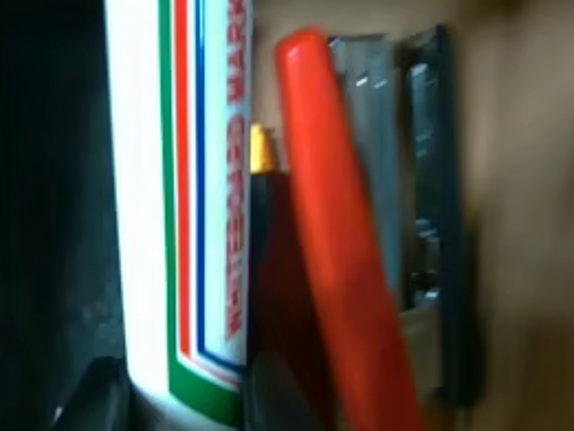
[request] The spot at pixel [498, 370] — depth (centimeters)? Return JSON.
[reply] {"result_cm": 18.2}
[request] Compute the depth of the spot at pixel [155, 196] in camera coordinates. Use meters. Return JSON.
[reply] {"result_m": 0.070}
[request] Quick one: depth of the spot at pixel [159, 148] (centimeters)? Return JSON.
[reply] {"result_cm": 6.8}
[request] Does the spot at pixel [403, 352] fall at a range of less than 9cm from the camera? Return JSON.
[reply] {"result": false}
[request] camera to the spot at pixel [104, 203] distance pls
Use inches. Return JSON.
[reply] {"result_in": 5.9}
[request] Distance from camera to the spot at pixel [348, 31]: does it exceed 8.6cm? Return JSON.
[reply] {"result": true}
